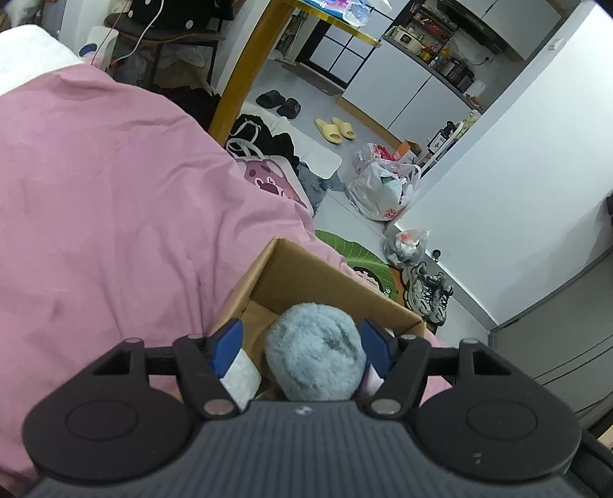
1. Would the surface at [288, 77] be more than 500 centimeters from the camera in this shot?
No
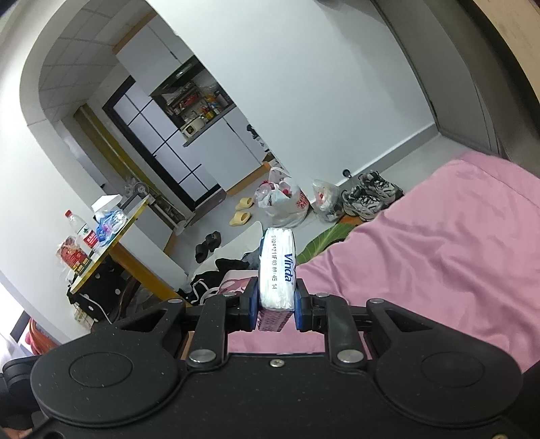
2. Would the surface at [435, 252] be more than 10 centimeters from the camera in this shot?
Yes
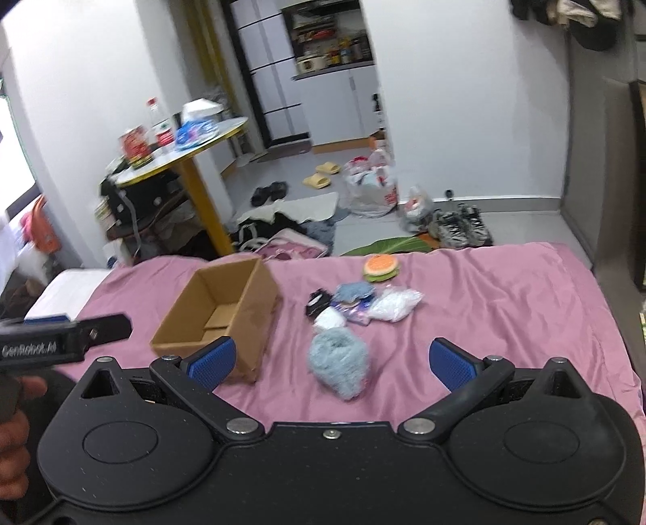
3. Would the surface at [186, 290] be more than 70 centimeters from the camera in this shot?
No
